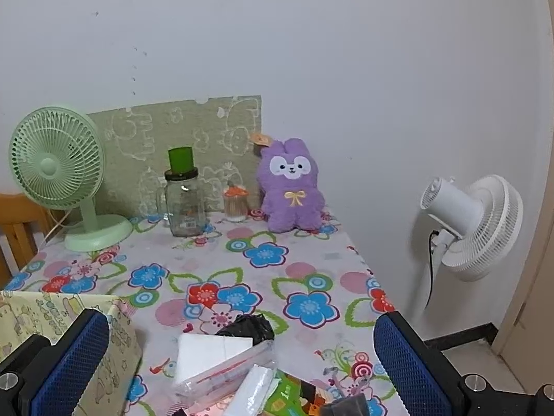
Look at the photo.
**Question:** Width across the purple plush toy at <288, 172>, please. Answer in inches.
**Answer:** 4.8 in

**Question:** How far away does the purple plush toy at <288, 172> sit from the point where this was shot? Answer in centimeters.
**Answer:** 69.0 cm

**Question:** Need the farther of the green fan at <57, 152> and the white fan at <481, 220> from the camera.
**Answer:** the white fan

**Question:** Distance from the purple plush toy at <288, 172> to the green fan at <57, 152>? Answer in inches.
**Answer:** 18.9 in

